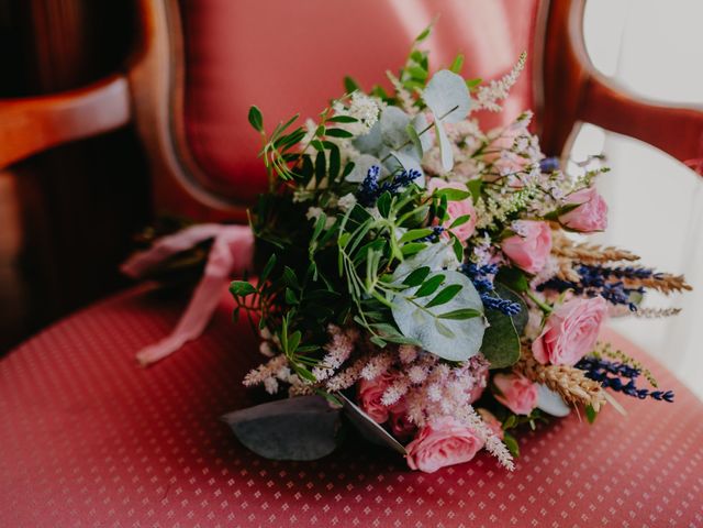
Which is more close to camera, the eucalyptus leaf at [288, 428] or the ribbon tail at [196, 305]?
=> The eucalyptus leaf at [288, 428] and the ribbon tail at [196, 305] differ in depth, and the closer of them is the eucalyptus leaf.
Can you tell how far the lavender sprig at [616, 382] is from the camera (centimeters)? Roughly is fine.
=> Seen from the camera, the lavender sprig at [616, 382] lies at a depth of 56 cm.
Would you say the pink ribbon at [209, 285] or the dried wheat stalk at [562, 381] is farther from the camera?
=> Between the pink ribbon at [209, 285] and the dried wheat stalk at [562, 381], the more distant from the lens is the pink ribbon.
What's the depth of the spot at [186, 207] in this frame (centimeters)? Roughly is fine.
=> The depth of the spot at [186, 207] is 80 cm.
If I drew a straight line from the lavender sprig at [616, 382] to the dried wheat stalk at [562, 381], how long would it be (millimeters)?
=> distance from the lavender sprig at [616, 382] to the dried wheat stalk at [562, 381] is roughly 48 mm
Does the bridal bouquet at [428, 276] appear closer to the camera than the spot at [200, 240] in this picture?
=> Yes.
